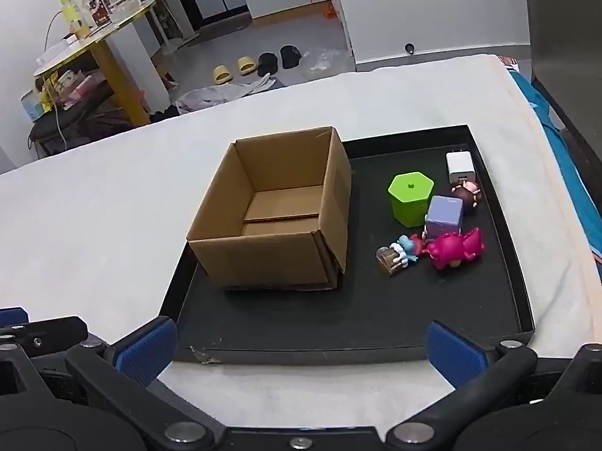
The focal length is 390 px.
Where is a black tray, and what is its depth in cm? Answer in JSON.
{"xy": [377, 316], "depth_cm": 39.4}
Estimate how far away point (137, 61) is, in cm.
177.7
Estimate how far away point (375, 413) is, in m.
0.328
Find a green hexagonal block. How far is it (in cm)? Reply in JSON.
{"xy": [409, 192], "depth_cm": 44.1}
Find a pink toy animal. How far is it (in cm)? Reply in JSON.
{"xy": [453, 248], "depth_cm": 38.9}
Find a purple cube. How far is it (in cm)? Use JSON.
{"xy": [444, 213], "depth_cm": 41.1}
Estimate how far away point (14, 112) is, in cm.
144.2
